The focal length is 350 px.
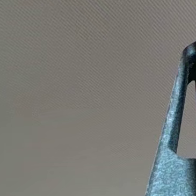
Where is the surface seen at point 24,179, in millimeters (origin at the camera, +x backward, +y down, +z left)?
(-248, 52, 45)

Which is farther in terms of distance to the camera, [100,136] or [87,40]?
[100,136]

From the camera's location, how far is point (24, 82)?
0.199m

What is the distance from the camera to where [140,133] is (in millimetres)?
226

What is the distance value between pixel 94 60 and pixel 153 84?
0.037 metres

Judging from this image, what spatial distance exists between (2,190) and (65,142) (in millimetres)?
59

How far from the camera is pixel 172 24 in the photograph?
0.177 metres

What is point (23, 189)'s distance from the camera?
0.839 feet

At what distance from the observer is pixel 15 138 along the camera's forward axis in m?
0.225

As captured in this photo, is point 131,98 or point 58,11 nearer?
point 58,11

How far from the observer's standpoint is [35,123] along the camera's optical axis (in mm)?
218

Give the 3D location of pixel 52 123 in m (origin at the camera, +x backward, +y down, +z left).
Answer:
(-0.218, 0.015, 0.025)

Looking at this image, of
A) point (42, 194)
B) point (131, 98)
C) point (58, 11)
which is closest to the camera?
point (58, 11)

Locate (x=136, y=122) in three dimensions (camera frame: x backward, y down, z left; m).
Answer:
(-0.220, 0.016, -0.024)

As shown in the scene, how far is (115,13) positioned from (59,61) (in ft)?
0.131

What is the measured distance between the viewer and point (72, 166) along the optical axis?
0.797ft

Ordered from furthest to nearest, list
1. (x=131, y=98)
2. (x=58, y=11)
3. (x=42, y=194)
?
(x=42, y=194) → (x=131, y=98) → (x=58, y=11)

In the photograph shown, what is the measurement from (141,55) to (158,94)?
0.030m

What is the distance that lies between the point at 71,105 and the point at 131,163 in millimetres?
65

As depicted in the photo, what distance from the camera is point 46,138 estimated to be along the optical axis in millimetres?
226

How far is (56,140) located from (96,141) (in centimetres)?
2.4

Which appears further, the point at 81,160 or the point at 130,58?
the point at 81,160

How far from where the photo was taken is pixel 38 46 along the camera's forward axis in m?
0.185
